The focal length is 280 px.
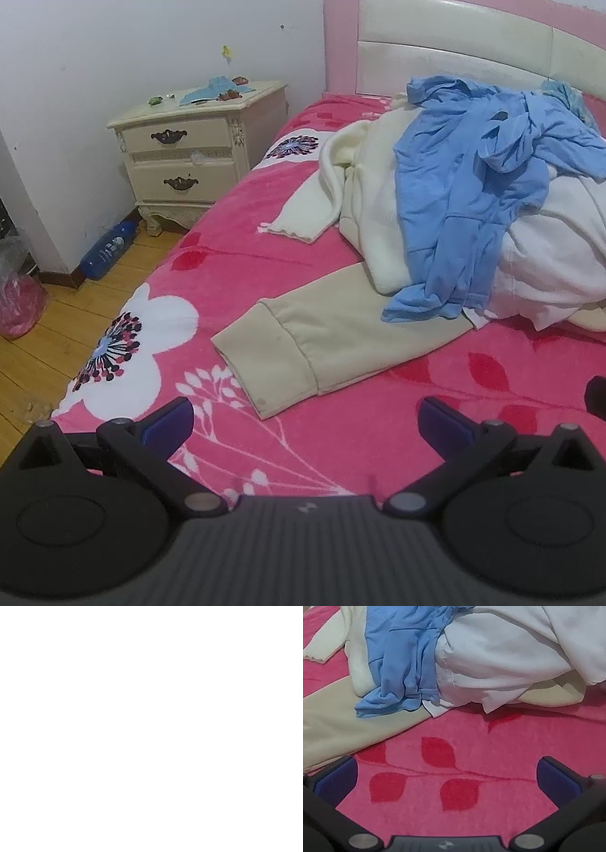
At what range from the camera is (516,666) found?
0.303 metres

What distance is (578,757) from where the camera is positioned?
331mm

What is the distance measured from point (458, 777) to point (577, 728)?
17.3 cm

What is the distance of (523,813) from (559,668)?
0.170 metres

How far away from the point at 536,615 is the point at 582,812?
269 mm

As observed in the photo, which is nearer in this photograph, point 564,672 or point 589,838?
point 589,838

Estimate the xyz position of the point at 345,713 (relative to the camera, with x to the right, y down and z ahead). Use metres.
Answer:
(-0.150, -0.020, 0.369)

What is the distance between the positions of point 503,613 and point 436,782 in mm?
209

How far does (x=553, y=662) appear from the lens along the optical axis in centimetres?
30.6

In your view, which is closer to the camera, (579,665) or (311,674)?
(579,665)

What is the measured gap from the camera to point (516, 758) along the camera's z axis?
343 mm

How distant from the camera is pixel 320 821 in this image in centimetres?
6.6

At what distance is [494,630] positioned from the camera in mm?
298

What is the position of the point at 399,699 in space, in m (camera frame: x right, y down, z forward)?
(-0.069, -0.038, 0.348)

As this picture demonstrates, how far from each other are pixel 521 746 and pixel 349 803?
0.222 m

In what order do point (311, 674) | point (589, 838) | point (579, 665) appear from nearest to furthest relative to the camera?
point (589, 838) < point (579, 665) < point (311, 674)

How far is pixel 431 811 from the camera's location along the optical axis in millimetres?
301

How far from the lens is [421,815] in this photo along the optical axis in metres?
0.297

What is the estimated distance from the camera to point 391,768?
1.118 feet

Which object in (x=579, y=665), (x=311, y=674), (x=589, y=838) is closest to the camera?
(x=589, y=838)

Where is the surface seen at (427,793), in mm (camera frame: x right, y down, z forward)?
(-30, 74, 317)

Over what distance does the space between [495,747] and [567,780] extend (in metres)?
0.250
